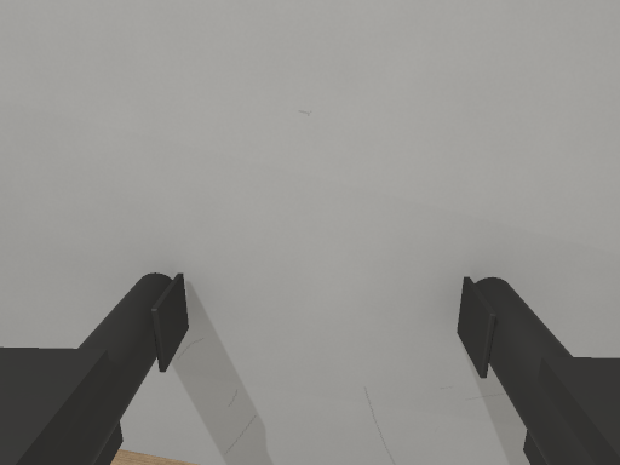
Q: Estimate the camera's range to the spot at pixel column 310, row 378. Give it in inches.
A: It's 6 in away.
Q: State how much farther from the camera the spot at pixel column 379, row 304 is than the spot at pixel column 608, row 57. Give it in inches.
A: Around 1 in deeper.
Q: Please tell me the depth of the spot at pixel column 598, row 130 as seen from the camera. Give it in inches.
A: Estimated at 5 in.
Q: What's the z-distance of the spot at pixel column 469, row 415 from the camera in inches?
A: About 6 in from the camera.
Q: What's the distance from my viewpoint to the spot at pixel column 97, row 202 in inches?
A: Estimated at 5 in.
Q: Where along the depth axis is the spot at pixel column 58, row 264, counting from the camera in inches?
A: It's roughly 6 in from the lens.
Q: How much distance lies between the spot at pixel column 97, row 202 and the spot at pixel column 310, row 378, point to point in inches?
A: They're about 3 in apart.
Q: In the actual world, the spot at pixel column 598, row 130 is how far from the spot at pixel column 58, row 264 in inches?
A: Roughly 6 in.
